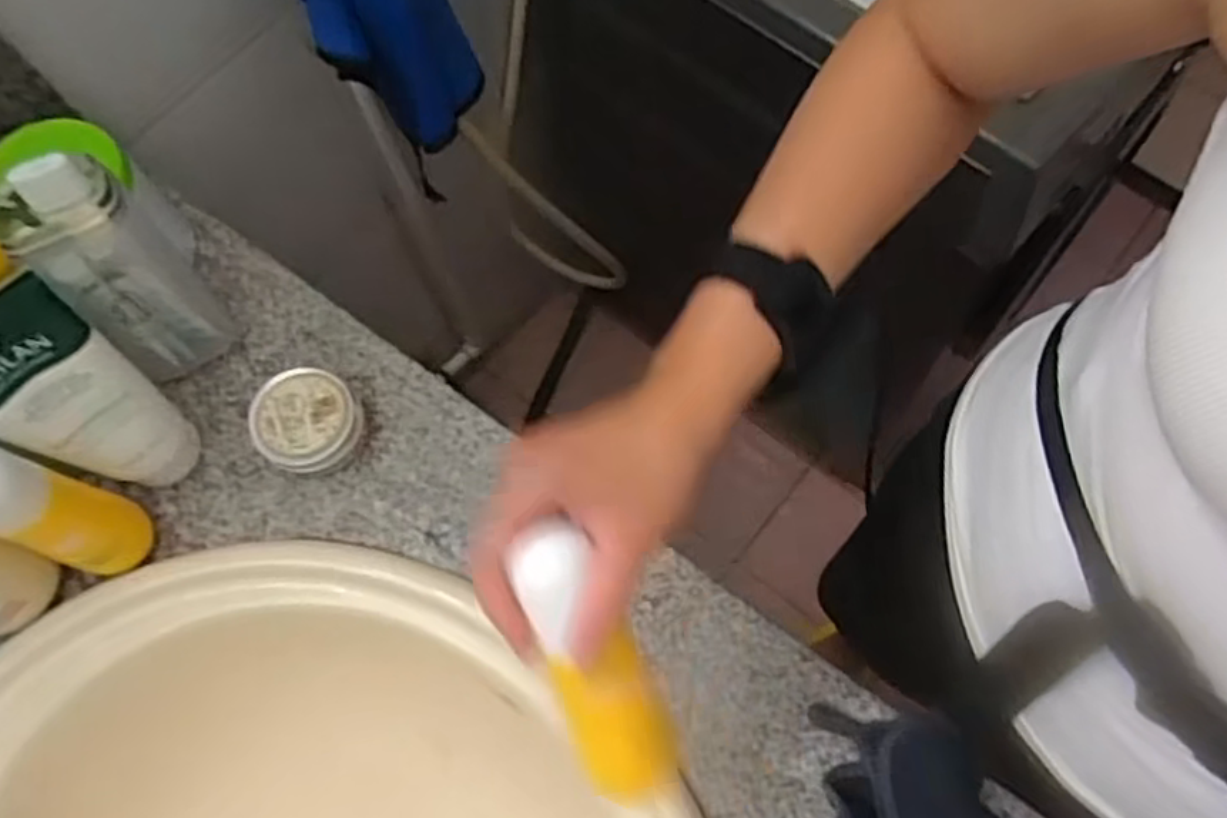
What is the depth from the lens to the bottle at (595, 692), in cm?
41.7
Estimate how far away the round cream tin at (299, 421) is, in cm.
64.3
